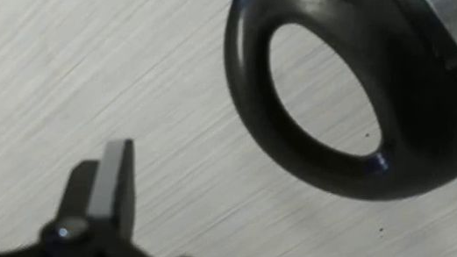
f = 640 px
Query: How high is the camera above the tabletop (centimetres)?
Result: 27.2
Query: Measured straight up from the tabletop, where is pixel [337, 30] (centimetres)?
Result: 11.1
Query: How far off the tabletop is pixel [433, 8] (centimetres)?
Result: 10.6
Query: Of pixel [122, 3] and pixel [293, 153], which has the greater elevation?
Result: pixel [293, 153]
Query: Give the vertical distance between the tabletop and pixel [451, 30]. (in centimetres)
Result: 10.6
